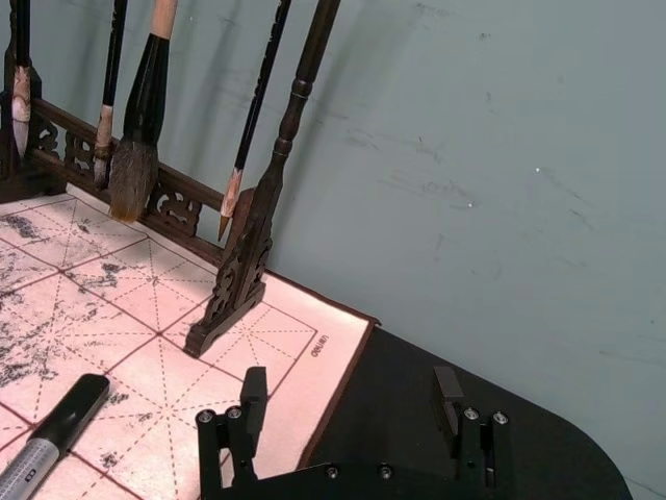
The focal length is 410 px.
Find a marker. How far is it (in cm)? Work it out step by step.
Location: (47, 445)
Edges: (39, 426), (67, 450)
Apparent size = sqrt((67 - 39)**2 + (450 - 426)**2) = 37 px
True size ~ 1.9 cm
Depth = focal length * true size / apparent size = 410 * 1.9 / 37 = 21.1 cm
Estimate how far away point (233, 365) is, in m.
0.309
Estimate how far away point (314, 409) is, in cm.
29.8
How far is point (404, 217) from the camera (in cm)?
38.8
